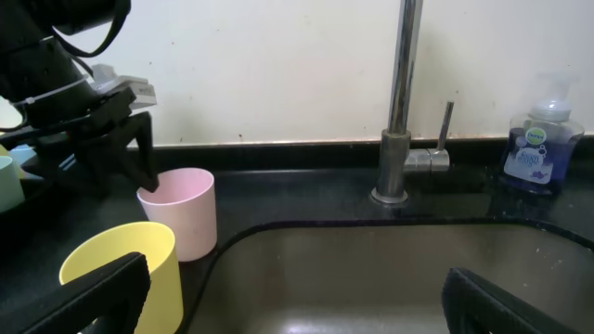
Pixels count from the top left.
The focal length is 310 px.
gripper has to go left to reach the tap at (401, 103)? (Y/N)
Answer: N
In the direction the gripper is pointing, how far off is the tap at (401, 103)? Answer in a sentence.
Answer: The forward distance from the fingertips along the gripper's pointing direction to the tap at (401, 103) is 29.3 centimetres.
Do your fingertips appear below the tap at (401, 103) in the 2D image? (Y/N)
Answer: Y.
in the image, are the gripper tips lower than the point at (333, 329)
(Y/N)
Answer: N.
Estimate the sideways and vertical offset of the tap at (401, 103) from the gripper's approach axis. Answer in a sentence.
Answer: The alignment correction needed for the tap at (401, 103) in the end effector's frame is 12.2 centimetres to the right and 2.6 centimetres down.
